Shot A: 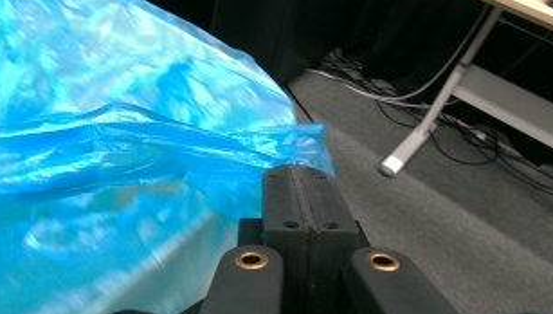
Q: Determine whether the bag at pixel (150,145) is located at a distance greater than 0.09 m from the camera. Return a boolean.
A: true
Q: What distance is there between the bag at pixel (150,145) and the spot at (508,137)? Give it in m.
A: 2.112 m
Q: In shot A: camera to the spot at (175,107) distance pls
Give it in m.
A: 0.171 m
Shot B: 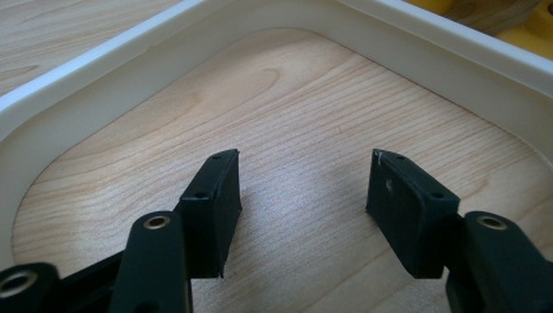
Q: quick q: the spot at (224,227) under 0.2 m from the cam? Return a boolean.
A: true
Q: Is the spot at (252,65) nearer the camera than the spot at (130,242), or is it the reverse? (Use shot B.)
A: the spot at (130,242)
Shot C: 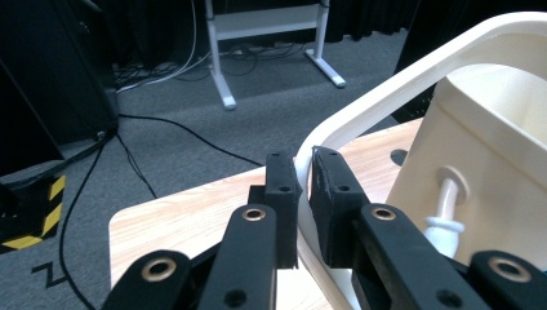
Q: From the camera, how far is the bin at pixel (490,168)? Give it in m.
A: 0.212 m
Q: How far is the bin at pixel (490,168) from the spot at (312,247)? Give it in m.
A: 0.191 m
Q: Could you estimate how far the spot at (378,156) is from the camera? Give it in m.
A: 0.567 m
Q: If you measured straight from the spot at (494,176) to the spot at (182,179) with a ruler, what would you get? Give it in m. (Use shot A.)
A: 1.869 m
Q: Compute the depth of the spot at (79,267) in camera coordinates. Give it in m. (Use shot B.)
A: 0.098 m
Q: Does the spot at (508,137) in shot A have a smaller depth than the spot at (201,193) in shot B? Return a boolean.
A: false
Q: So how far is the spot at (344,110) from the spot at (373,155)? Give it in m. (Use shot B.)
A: 0.048 m
